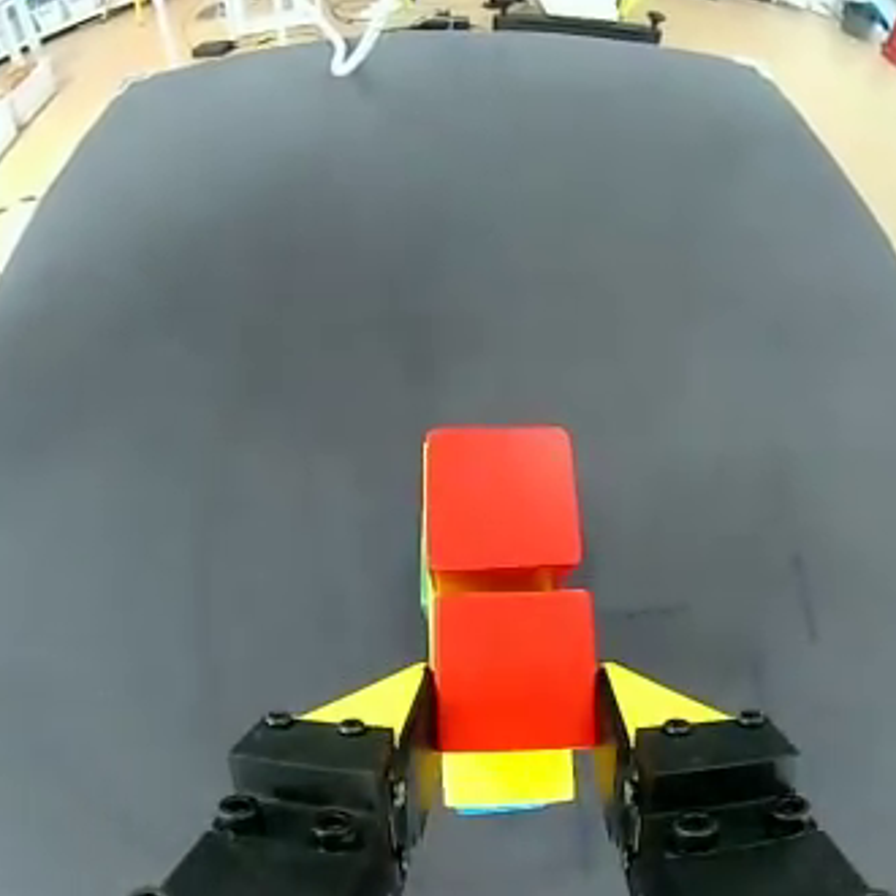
Width across the red cube at <514, 652>, please. Use centimeters. Round it.

3 cm.

i need the depth for the red cube at <514, 652>
Use centimeters. Round it.

10 cm.

